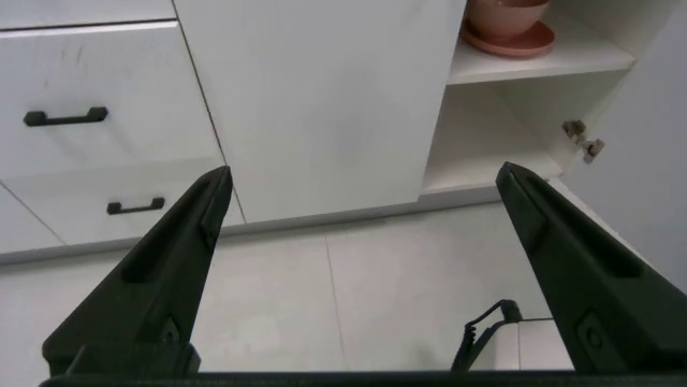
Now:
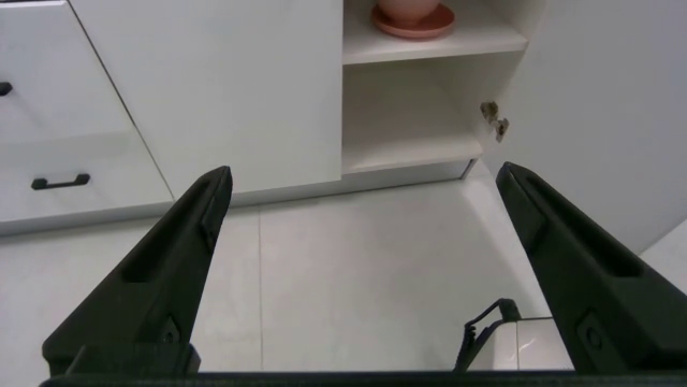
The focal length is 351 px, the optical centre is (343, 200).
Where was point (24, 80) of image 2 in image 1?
[121, 106]
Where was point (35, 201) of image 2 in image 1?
[107, 225]
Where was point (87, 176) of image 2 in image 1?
[162, 200]
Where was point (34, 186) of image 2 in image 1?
[109, 210]
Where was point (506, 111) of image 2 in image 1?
[596, 131]
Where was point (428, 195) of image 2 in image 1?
[499, 214]
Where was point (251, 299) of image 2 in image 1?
[331, 328]
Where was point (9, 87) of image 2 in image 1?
[105, 113]
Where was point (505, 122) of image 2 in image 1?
[597, 142]
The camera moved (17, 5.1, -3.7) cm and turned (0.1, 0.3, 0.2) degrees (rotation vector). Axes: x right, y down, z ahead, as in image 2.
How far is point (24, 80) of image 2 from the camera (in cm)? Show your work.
In image 1: (121, 106)
Lens distortion: small
Without the rotation = (121, 106) rotated by (-0.1, -0.3, -0.2) degrees = (118, 107)
Shift in x = 118 - 24 = 94 px
Pixels from centre = 118 - 343 = -225 px
Depth = (focal length * move right - pixels from centre * move ahead) / shift = (351 * 17 - (-225) * (-3.7)) / 94 = (5967 - 832.5) / 94 = 5134.5 / 94 = 54.6 cm
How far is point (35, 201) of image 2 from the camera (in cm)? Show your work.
In image 1: (107, 225)
Lens distortion: small
Without the rotation = (107, 225) rotated by (-0.1, -0.3, -0.2) degrees = (104, 227)
Shift in x = 104 - 35 = 69 px
Pixels from centre = 104 - 343 = -239 px
Depth = (focal length * move right - pixels from centre * move ahead) / shift = (351 * 17 - (-239) * (-3.7)) / 69 = (5967 - 884.3) / 69 = 5082.7 / 69 = 73.7 cm
